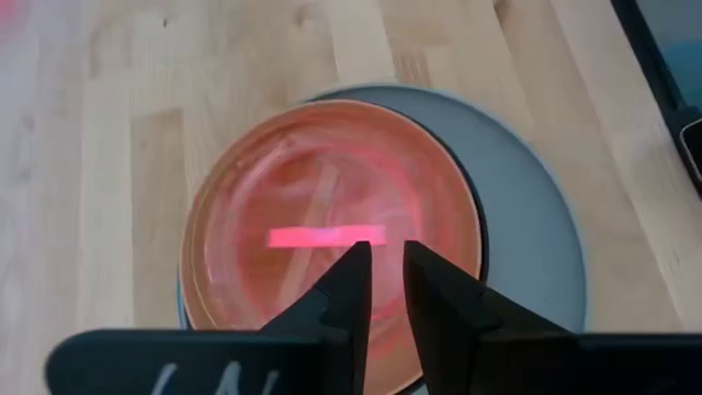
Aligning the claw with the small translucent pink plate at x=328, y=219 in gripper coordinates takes 26 mm to the left and 32 mm down.
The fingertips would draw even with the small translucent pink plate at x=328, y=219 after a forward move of 109 mm.
